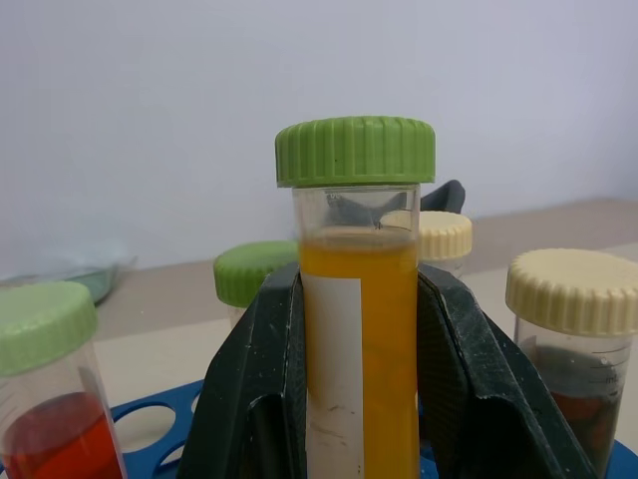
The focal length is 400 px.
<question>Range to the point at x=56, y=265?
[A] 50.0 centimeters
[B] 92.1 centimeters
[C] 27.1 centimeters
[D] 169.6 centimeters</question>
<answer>[A]</answer>
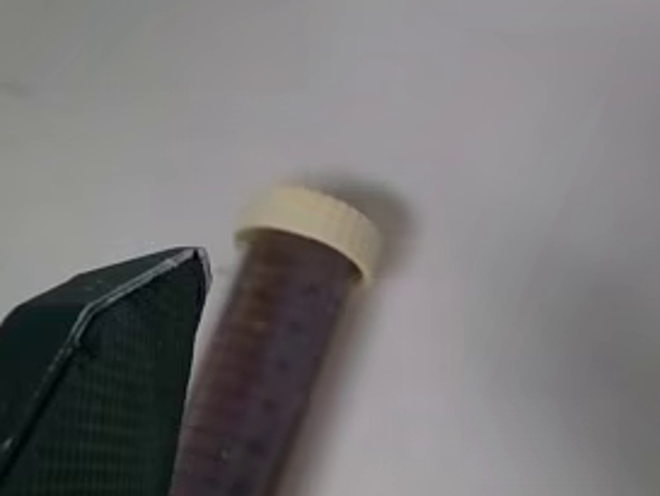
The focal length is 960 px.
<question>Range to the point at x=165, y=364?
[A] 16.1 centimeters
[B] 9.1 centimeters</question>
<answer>[B]</answer>
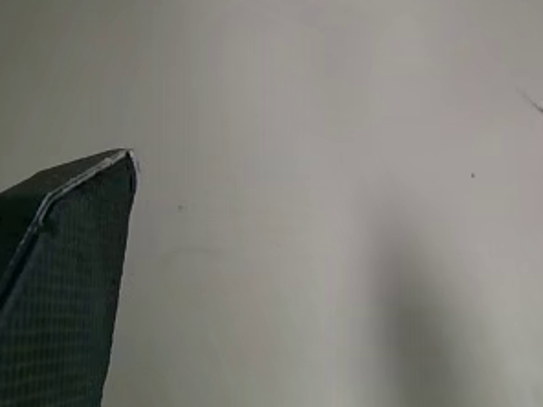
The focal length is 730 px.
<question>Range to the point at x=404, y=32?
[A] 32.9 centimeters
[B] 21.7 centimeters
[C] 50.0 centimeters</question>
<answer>[B]</answer>
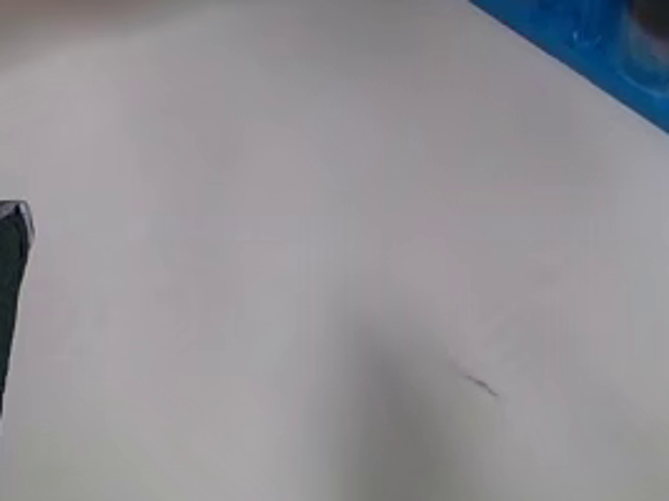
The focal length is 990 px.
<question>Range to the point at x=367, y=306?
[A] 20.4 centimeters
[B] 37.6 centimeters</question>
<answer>[A]</answer>
